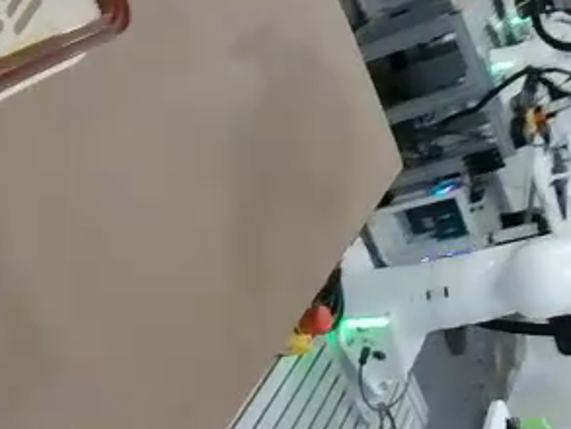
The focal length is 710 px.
> please estimate depth for the surface at [225, 170]
Looks like 0.764 m.
> So how far away from us is the surface at [303, 51] in this picture?
I'd estimate 0.983 m.
> Say the depth of the surface at [322, 186].
0.943 m from the camera.
